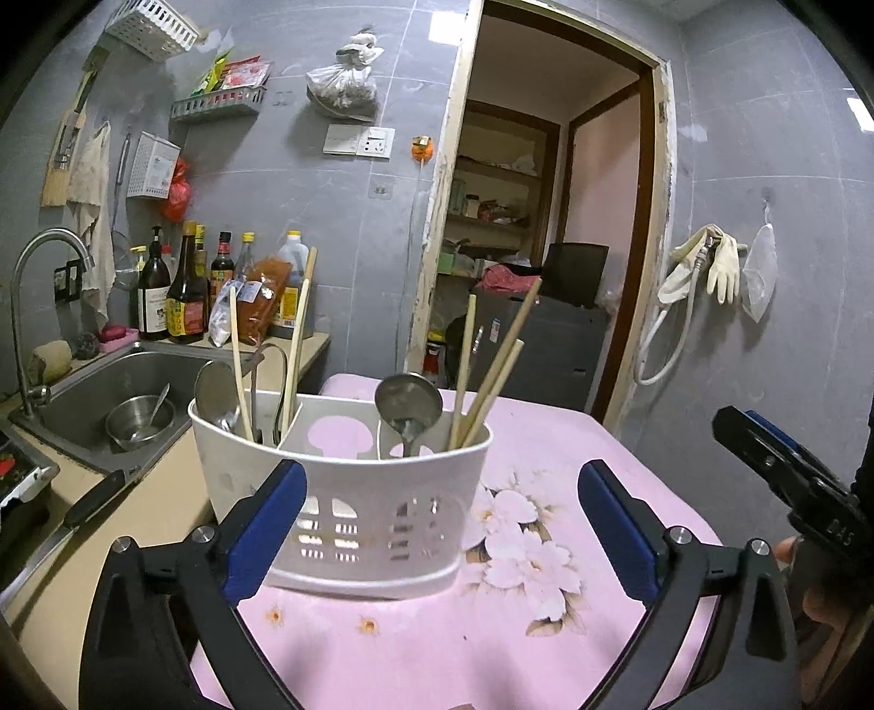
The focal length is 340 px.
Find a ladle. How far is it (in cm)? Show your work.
Pixel: (408, 407)
Opposite edges: (391, 375), (426, 432)
Span in the image = sqrt((426 - 391)**2 + (432 - 375)**2) = 67 px
Physical span ~ 4.4 cm
Distance from the camera = focal length * physical span / span in the image = 340 * 4.4 / 67 = 22.3 cm
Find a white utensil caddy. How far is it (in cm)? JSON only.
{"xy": [350, 492], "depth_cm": 16.1}
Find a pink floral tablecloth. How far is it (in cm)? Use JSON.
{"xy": [437, 645], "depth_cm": 16.3}
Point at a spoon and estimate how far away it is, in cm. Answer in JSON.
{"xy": [216, 396], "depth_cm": 17.5}
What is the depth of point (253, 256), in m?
0.74
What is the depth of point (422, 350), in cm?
89.8
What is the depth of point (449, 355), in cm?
193.7
